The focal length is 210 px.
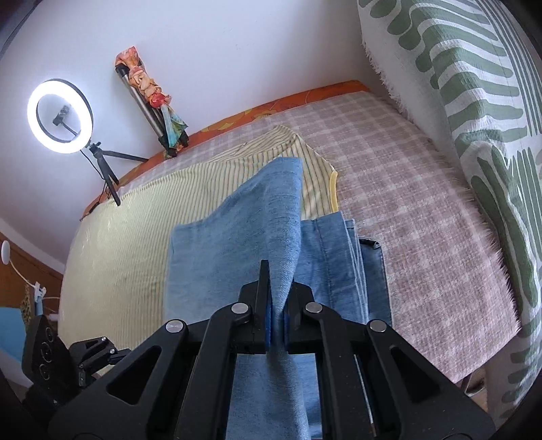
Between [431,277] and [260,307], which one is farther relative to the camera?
[431,277]

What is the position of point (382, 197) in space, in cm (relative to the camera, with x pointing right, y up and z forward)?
(15.2, 2.3, 25.7)

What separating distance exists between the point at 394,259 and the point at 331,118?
0.298 meters

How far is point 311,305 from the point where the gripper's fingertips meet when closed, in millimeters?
53

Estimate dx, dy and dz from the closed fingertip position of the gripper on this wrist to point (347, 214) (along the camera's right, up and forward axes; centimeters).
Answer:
(9.8, 3.5, 13.3)

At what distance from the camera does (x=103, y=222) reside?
1.584 ft

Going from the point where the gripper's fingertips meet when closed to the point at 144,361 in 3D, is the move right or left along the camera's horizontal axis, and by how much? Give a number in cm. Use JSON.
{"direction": "left", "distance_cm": 4.3}

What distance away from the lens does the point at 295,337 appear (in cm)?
6.7

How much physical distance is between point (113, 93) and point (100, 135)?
0.530 ft

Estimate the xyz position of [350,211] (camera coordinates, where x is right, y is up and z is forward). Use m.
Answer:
(0.105, 0.003, 0.263)

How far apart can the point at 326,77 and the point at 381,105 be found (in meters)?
0.184

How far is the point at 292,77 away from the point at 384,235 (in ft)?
1.453

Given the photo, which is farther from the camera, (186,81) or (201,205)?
(186,81)

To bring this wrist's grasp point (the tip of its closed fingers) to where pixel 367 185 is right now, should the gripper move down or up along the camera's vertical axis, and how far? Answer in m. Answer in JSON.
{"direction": "up", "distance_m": 0.076}

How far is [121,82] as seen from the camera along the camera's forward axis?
353mm

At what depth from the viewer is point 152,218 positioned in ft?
1.289

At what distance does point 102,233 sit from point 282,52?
678 millimetres

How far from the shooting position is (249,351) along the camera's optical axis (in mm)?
65

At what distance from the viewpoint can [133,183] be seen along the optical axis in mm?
515

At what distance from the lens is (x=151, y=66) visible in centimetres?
35.1

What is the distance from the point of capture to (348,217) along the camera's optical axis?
0.853 feet

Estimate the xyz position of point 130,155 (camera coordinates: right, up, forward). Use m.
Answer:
(-0.443, 0.183, 0.531)

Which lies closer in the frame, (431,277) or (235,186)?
(431,277)

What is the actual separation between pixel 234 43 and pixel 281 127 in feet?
0.808

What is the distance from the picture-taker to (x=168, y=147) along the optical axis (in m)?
0.461

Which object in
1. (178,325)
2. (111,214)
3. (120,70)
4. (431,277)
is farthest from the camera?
(111,214)

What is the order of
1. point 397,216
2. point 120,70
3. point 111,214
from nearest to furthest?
1. point 397,216
2. point 120,70
3. point 111,214
